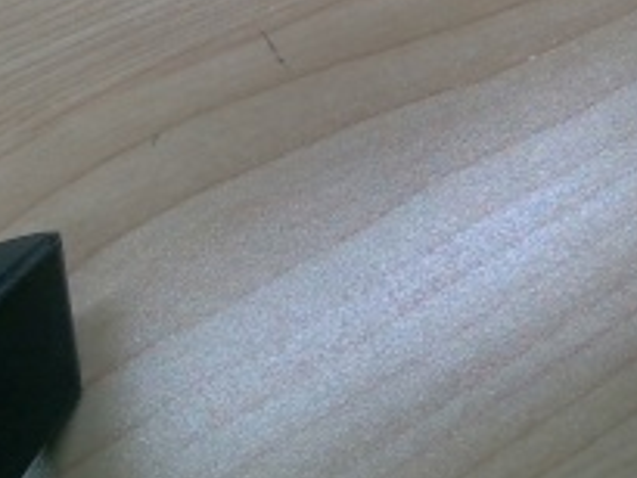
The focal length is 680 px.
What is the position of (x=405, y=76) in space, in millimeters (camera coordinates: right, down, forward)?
(16, -30, 123)

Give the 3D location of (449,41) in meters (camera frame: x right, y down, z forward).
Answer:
(0.025, -0.037, 0.125)

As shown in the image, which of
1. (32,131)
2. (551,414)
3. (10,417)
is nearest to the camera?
(10,417)

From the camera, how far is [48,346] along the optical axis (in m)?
0.082

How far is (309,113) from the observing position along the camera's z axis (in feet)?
0.396

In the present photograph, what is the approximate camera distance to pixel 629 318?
104 mm

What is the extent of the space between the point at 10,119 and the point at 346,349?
0.073 m

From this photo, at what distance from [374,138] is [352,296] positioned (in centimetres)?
2.9

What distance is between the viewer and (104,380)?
10.5 centimetres

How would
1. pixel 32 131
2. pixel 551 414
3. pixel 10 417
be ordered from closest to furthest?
pixel 10 417, pixel 551 414, pixel 32 131

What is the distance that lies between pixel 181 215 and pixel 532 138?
6.2cm

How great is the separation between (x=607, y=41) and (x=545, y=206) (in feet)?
0.123

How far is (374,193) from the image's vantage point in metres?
0.114

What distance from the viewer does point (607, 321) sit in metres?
0.104

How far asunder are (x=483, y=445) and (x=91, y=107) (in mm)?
88

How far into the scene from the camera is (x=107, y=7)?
131mm

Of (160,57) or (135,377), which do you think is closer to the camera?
(135,377)

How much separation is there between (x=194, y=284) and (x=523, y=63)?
0.071 metres

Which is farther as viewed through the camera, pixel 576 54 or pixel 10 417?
pixel 576 54

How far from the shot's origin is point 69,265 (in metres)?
0.112

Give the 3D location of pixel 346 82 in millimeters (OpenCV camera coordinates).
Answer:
(5, -29, 123)

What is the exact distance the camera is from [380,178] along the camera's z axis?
0.378 ft

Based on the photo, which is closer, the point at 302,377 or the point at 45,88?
the point at 302,377
